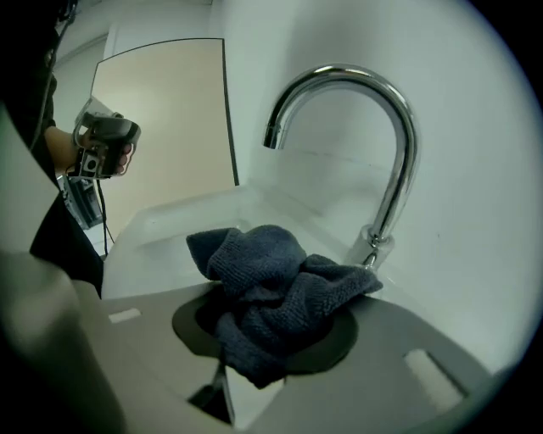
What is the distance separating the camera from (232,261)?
2.83 inches

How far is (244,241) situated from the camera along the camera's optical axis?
81 mm

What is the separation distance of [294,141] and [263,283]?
1.090ft

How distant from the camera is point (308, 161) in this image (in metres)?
0.282

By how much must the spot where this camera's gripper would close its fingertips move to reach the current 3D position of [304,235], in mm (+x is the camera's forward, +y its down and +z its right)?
(203, -3, 95)

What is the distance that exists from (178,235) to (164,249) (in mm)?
58

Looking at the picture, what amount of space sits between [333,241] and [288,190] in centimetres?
19.8

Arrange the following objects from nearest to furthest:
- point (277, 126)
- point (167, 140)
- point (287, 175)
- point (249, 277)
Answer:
point (249, 277)
point (277, 126)
point (287, 175)
point (167, 140)

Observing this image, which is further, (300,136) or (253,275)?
(300,136)

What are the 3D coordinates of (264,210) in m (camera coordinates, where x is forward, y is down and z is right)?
(0.418, -0.015, -0.015)

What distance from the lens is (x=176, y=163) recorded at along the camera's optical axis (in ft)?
2.019

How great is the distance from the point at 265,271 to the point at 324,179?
0.815 ft

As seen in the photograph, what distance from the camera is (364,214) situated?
196mm

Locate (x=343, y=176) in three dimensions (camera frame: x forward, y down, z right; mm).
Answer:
(215, -72, 140)

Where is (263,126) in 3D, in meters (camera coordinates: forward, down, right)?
(0.400, -0.314, -0.019)

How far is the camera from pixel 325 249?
0.264 metres

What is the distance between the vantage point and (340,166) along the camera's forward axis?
0.701ft

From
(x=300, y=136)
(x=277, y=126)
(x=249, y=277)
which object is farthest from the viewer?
(x=300, y=136)

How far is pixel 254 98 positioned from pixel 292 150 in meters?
0.315

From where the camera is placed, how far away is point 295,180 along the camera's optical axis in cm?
34.2

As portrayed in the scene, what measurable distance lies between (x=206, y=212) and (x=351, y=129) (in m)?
0.444

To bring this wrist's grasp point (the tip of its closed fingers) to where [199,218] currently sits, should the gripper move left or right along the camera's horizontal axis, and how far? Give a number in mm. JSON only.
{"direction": "left", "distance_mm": 215}

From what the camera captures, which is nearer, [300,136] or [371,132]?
[371,132]

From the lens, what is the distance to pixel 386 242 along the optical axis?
0.121 meters

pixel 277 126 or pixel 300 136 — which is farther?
pixel 300 136

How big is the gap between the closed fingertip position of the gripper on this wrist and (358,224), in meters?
0.205

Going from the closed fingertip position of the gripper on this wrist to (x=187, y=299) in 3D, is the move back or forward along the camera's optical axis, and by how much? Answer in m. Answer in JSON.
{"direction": "back", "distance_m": 0.046}
